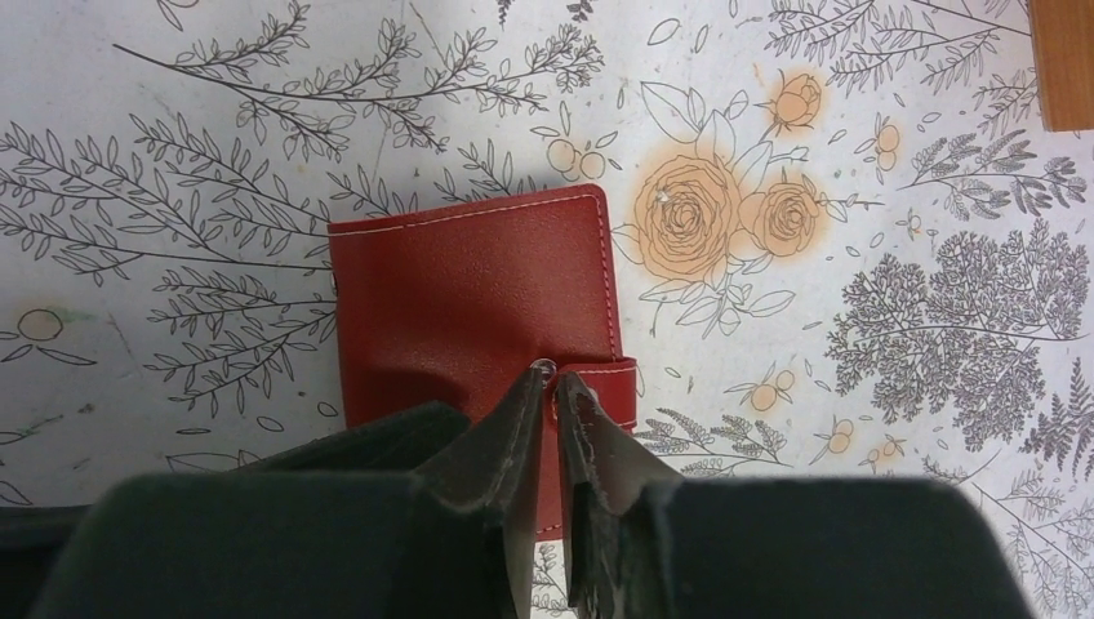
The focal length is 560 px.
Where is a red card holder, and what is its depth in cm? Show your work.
Position in the image: (476, 283)
Edges: (338, 331), (615, 306)
Size in pixels = √((615 − 338)² + (331 − 306)²) = 278 px
Real size ≈ 7.6 cm
Depth = focal length × real size / size in pixels = 560 × 7.6 / 278 = 15.3 cm
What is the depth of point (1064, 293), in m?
0.258
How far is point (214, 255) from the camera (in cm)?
14.3
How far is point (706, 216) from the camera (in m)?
0.187
